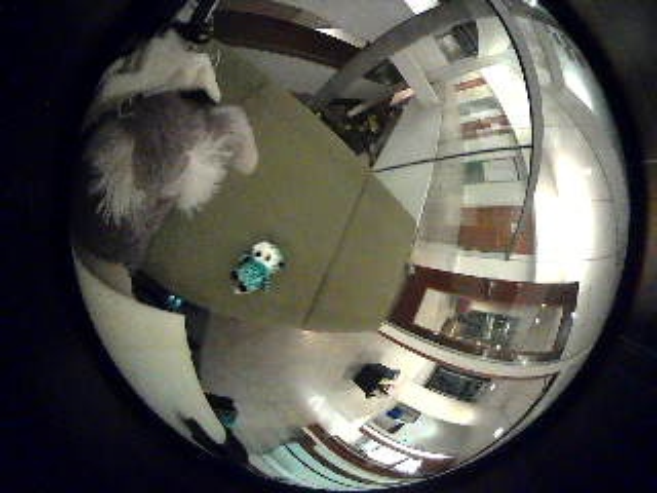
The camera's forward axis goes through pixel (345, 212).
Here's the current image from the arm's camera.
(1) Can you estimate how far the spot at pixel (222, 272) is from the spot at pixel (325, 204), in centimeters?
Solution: 39.9 cm
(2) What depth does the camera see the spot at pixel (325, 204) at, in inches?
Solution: 21.8 in
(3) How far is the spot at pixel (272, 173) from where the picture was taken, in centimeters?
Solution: 43.2 cm
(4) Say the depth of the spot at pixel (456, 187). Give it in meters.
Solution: 2.359 m
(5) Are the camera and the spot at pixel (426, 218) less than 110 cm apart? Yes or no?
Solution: no
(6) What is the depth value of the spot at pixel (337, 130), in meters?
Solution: 4.604 m
